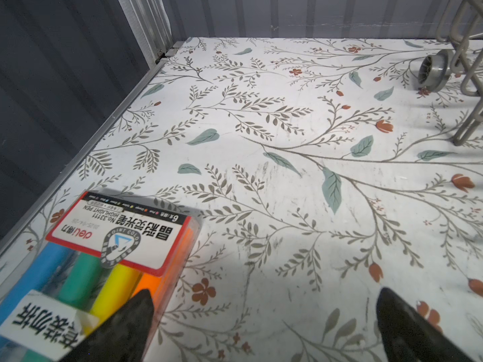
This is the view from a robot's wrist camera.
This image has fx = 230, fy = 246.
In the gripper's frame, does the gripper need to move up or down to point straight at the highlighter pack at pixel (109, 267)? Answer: down
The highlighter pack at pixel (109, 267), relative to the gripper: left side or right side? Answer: left
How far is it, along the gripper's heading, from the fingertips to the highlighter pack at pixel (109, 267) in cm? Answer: 3.8
